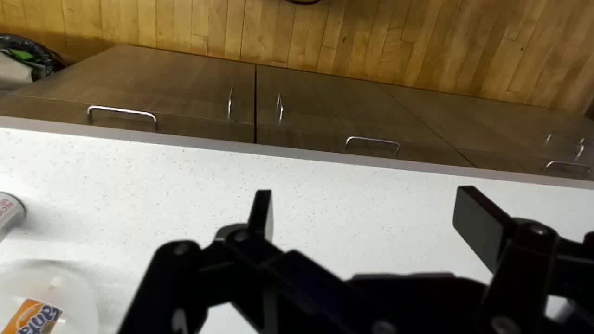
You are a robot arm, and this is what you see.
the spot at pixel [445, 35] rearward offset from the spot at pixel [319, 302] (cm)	118
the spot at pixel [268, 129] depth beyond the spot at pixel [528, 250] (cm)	56
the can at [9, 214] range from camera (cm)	45
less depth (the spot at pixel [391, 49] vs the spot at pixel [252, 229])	spot at pixel [252, 229]
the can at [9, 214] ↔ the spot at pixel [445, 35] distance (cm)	134
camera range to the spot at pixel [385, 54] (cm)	126
